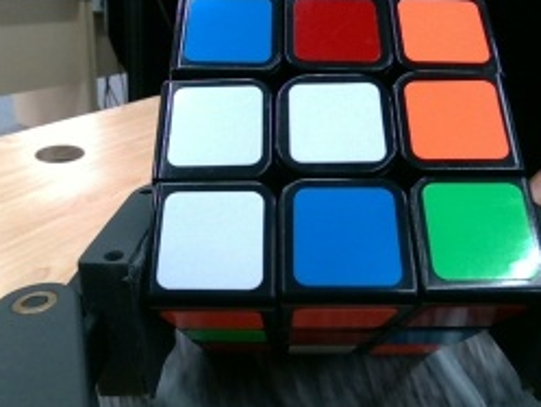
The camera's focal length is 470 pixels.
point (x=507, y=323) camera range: 8.6 cm
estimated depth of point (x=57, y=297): 7.4 cm
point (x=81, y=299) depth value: 7.6 cm
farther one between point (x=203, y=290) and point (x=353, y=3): point (x=353, y=3)
